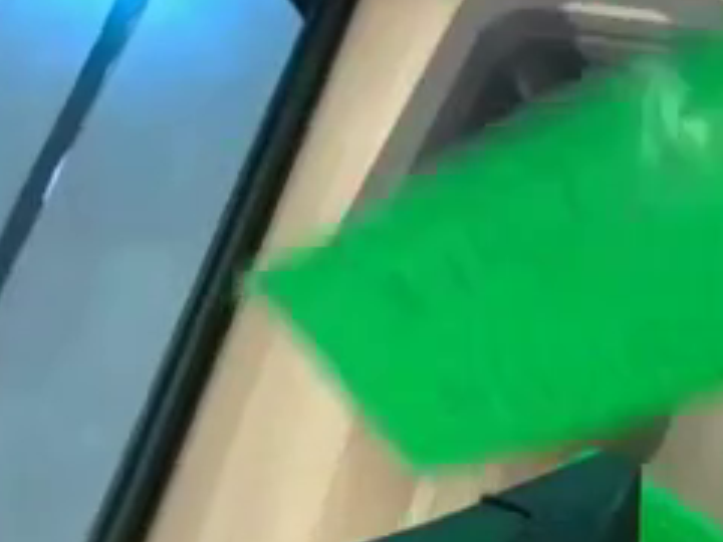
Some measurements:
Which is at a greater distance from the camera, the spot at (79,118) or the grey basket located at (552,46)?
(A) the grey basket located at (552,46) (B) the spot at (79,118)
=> (B) the spot at (79,118)
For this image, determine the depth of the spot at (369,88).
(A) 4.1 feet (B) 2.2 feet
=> (B) 2.2 feet
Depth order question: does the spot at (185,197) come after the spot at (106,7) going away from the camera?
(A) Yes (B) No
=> (B) No
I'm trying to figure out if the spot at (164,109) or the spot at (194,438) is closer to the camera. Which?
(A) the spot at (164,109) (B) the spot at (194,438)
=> (B) the spot at (194,438)
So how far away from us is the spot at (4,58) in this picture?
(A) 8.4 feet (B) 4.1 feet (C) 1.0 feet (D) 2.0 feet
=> (A) 8.4 feet
